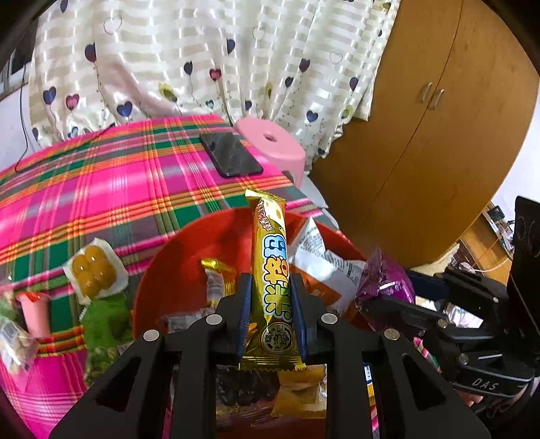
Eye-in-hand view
Is the phone at column 231, row 154 out past 200 millimetres from the camera? (yes/no)
Yes.
Which is the more faraway one, the gold snack bar at column 270, row 256 or the red bowl at column 162, row 270?
red bowl
Tell me how far it is between the spot at column 315, row 51 and the spot at column 399, row 108. Measure in millimetres. Digits only.
397
Please report the distance between the lens and the plaid-covered desk at column 101, row 188. Measure in millimetres. Digits only.
230
